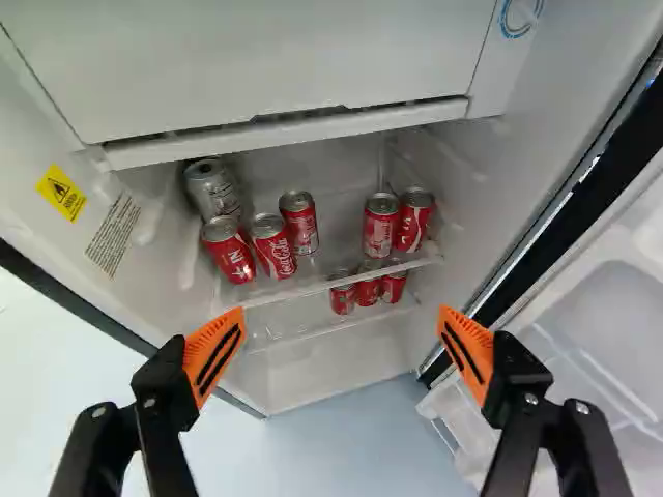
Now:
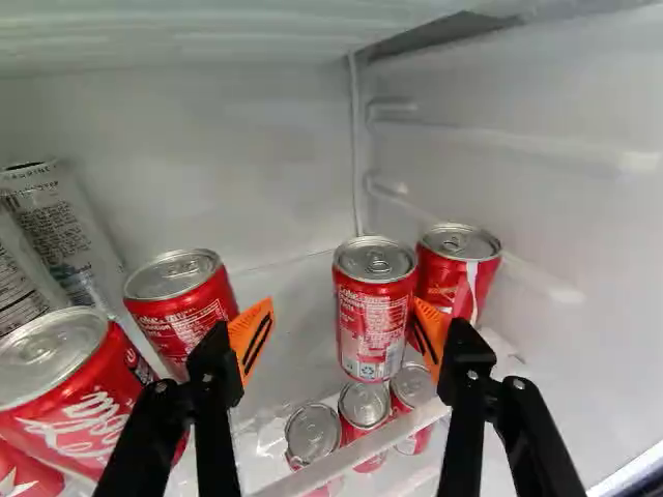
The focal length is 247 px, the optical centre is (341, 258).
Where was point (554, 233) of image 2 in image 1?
[457, 199]
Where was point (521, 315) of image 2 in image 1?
[444, 235]
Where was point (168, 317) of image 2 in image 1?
[296, 218]
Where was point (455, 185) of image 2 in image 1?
[428, 164]
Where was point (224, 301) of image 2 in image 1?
[313, 215]
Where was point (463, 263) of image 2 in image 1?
[413, 208]
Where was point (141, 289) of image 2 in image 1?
[286, 207]
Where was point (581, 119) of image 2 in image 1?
[469, 152]
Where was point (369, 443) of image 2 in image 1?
[365, 275]
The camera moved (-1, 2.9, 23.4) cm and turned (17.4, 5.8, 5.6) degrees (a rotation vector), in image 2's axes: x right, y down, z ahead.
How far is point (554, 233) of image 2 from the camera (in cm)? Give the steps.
Same point in image 1: (457, 199)
Lens distortion: small
Without the rotation = (457, 199) rotated by (-17.4, -5.8, -5.6) degrees = (422, 267)
Parallax in x = 422 - 554 = -132 px
Pixels from centre = 422 - 341 = 81 px
Depth = (focal length · move right - pixels from centre · move ahead) / parallax = (247 · (-1) - 81 · 23.4) / (-132) = (-247 - 1895.4) / (-132) = -2142.4 / (-132) = 16.2 cm
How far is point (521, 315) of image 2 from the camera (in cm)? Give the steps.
Same point in image 1: (444, 235)
Lens distortion: small
Without the rotation = (444, 235) rotated by (-17.4, -5.8, -5.6) degrees = (418, 302)
Parallax in x = 418 - 521 = -103 px
Pixels from centre = 418 - 341 = 77 px
Depth = (focal length · move right - pixels from centre · move ahead) / parallax = (247 · (-1) - 77 · 23.4) / (-103) = (-247 - 1801.8) / (-103) = -2048.8 / (-103) = 19.9 cm
